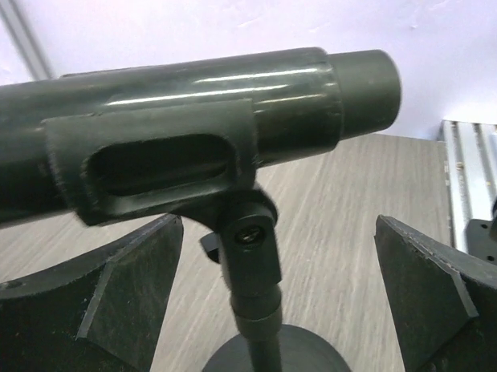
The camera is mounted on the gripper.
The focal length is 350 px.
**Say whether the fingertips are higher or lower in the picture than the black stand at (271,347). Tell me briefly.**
In the picture, the fingertips appear higher than the black stand at (271,347).

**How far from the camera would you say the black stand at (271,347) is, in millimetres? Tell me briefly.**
Maybe 160 millimeters.

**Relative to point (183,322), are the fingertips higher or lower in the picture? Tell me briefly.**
In the picture, the fingertips appear higher than point (183,322).

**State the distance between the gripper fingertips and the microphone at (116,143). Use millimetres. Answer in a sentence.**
The gap is 84 millimeters.

